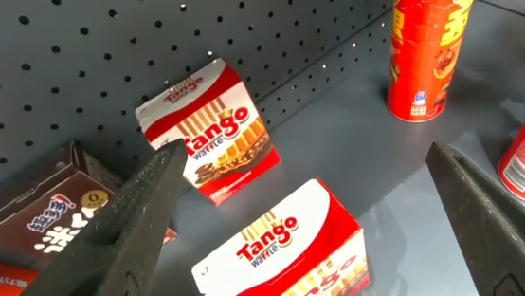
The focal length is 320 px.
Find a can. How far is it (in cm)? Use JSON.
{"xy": [430, 14], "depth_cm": 25.5}
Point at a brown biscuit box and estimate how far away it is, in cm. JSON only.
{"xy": [37, 212], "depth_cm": 25.2}
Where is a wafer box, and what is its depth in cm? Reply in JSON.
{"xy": [203, 113], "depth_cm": 27.9}
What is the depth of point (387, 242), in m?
0.30
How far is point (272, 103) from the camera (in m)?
0.39
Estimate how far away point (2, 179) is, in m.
0.27
